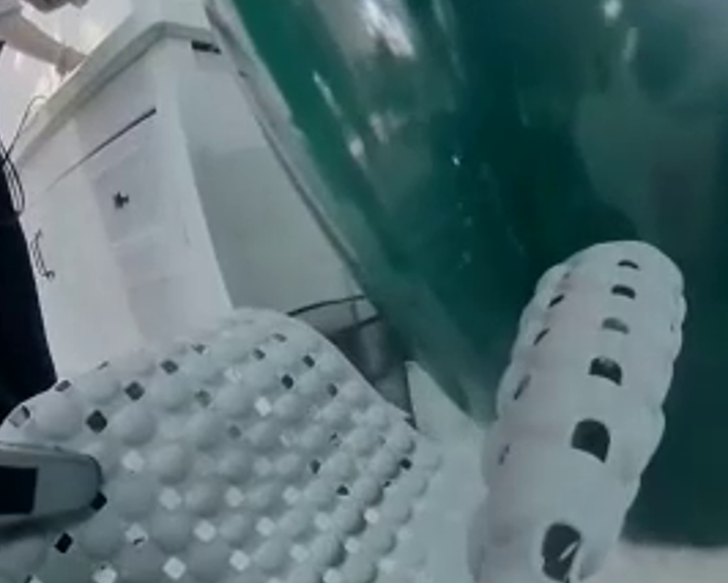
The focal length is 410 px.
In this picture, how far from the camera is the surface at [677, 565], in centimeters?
about 28.9 cm
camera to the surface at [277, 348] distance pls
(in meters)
about 0.326 m
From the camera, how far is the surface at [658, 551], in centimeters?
about 31.7 cm
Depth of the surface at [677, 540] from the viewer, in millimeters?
about 305 mm
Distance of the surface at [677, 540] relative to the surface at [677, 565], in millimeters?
about 29 mm
